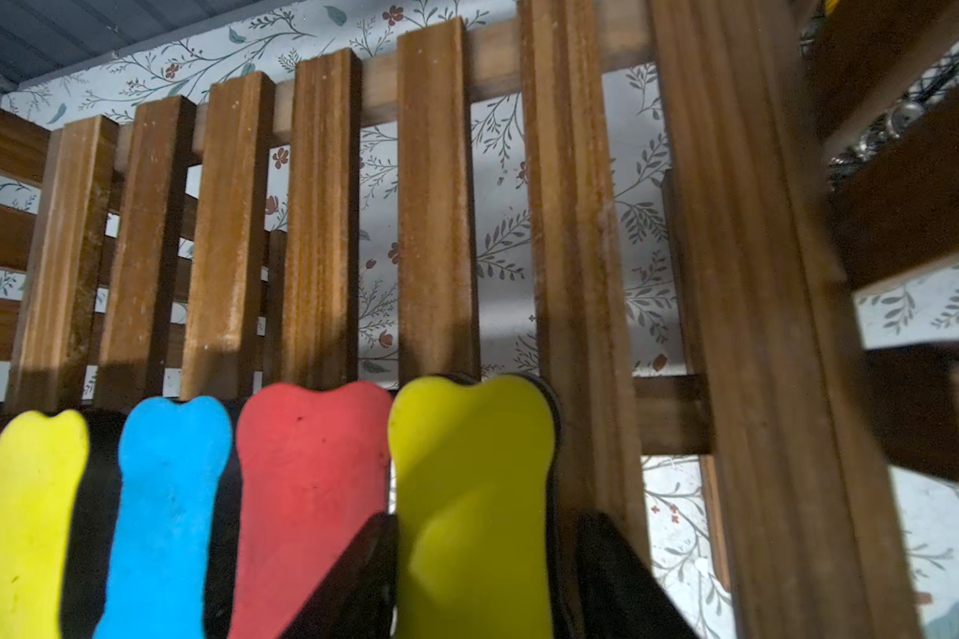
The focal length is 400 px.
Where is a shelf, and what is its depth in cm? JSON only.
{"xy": [434, 204], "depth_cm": 12.4}
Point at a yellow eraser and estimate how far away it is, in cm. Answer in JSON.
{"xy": [472, 443], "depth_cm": 9.1}
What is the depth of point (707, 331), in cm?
10.1
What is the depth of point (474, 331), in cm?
11.6
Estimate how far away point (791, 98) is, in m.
0.106
